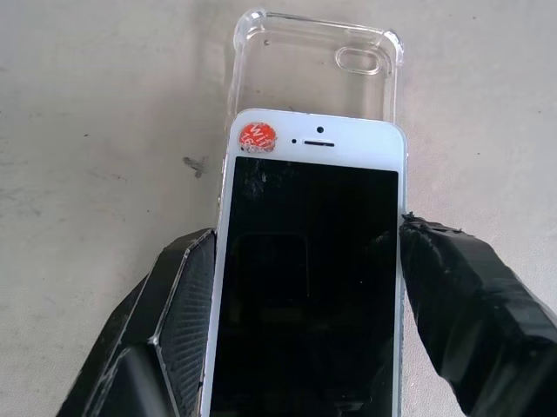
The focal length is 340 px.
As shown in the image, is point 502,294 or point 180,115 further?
point 180,115

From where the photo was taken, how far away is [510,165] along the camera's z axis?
120 millimetres

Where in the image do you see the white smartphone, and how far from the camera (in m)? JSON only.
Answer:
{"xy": [309, 261], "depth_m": 0.097}

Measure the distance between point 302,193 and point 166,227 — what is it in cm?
4.4

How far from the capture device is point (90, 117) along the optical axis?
0.360 feet

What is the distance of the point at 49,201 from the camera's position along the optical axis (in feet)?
0.346

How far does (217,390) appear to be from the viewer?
0.299 ft

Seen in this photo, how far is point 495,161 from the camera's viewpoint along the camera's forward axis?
0.119 meters

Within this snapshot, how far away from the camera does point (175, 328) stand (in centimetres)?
6.5

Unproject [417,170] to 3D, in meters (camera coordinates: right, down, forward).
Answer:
(0.049, -0.013, 0.117)

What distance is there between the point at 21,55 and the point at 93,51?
0.022 m

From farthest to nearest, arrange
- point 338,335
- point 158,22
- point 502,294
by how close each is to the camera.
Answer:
point 158,22
point 338,335
point 502,294

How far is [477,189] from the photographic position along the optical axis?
0.384ft

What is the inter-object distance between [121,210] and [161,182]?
0.015 m

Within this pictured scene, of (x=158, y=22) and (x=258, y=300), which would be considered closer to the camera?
(x=258, y=300)

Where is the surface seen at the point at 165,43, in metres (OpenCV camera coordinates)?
(-0.037, -0.056, 0.115)

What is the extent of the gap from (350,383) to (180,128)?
0.303ft

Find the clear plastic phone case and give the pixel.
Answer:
[313,70]

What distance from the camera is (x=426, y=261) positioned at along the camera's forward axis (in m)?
0.084
